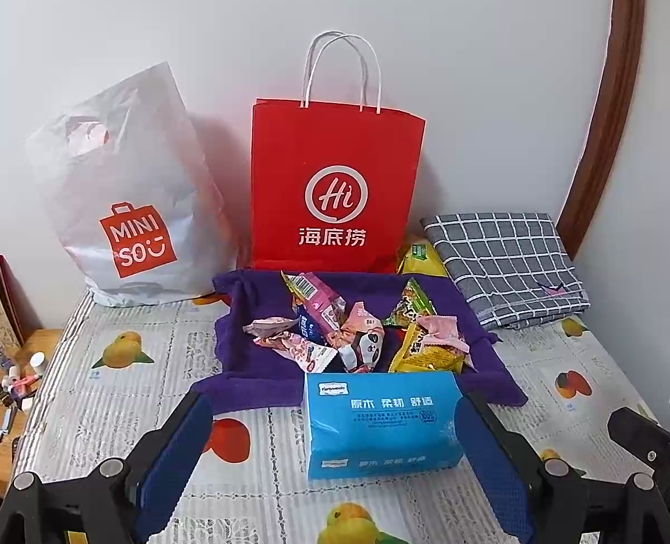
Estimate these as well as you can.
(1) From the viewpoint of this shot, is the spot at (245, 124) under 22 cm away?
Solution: no
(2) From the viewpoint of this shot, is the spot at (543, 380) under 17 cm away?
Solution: no
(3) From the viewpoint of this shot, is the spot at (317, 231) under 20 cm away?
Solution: no
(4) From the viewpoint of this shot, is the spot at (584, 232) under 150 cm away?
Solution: yes
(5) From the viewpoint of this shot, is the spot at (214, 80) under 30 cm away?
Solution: no
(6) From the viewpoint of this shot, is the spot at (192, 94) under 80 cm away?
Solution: yes
